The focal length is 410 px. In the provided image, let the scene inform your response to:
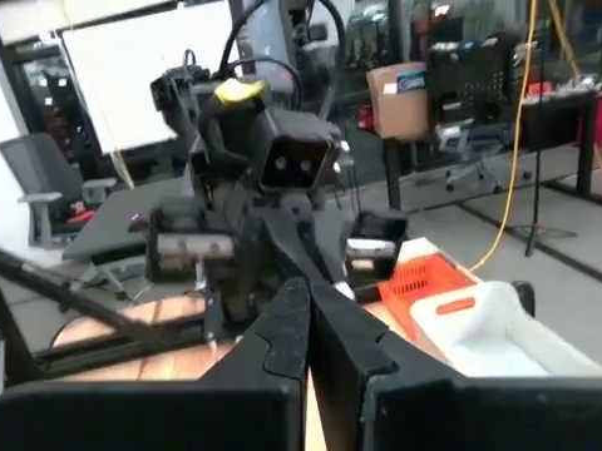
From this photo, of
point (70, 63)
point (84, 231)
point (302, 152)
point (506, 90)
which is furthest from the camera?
point (70, 63)

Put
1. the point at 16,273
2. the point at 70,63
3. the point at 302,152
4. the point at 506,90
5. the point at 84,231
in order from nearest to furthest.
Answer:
the point at 302,152, the point at 16,273, the point at 84,231, the point at 506,90, the point at 70,63

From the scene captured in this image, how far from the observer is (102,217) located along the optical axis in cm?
122.9

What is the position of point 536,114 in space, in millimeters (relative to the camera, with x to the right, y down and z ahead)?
(1348, -640, 2417)

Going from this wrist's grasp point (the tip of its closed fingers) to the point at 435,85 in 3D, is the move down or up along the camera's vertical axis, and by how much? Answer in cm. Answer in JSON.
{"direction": "up", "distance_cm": 74.8}

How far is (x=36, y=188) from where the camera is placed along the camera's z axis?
8.063 ft

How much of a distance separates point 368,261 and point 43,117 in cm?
367.3

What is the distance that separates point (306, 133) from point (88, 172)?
11.322 ft

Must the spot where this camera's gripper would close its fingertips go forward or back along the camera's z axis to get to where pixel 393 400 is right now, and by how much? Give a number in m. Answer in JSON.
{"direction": "back", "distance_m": 0.059}

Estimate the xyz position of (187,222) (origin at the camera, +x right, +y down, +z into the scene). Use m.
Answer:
(-0.074, -0.002, 0.260)

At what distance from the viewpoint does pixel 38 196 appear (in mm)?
2322

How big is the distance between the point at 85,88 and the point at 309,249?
10.504 ft

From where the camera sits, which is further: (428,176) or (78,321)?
(428,176)

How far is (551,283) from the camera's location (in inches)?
83.39

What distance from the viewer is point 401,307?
0.61 meters

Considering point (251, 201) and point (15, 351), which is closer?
point (251, 201)

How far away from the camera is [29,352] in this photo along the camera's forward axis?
0.61 metres

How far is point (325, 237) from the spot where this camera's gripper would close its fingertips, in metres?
0.15

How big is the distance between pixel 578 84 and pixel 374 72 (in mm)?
1293

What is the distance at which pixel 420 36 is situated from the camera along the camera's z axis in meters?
3.41

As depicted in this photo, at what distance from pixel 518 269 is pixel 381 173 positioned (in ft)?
5.46

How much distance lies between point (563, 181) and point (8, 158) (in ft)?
13.15

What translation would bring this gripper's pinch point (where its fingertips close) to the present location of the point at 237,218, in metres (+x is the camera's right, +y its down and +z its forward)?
(-0.045, -0.023, 0.159)

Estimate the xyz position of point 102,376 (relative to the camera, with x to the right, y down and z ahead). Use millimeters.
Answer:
(-315, 239, 617)

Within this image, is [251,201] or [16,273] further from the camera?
[16,273]

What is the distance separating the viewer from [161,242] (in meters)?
0.25

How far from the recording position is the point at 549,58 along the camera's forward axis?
8.646 feet
